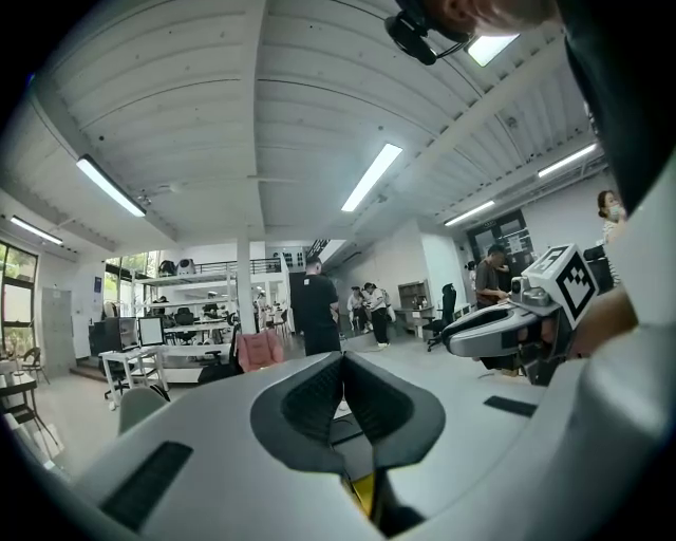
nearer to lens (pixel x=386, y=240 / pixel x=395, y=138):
pixel x=395, y=138
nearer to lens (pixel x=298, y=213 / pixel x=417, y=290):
pixel x=298, y=213
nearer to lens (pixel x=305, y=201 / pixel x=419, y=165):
pixel x=419, y=165
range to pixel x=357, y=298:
13 feet
